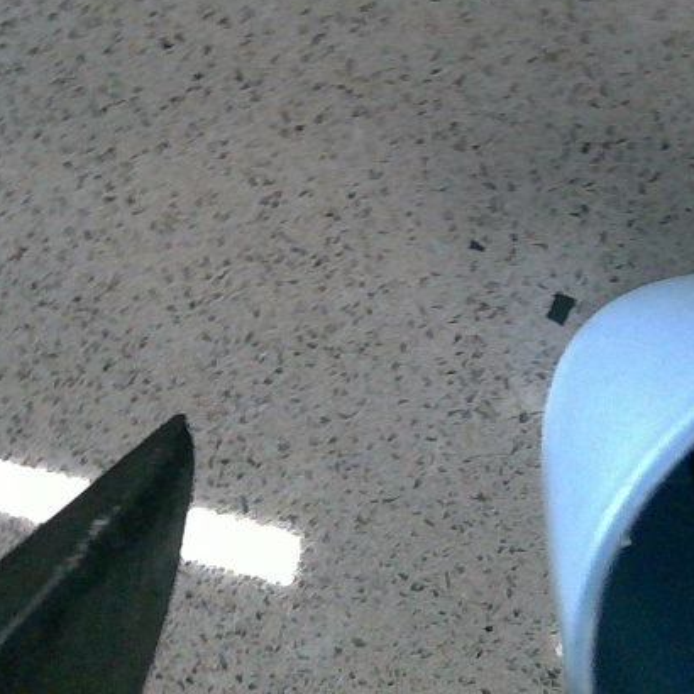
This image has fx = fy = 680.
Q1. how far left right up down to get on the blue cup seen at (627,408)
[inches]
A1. Lining the jaws up with the blue cup seen at (627,408) requires a translation of 0.9 inches to the right and 0.7 inches up.

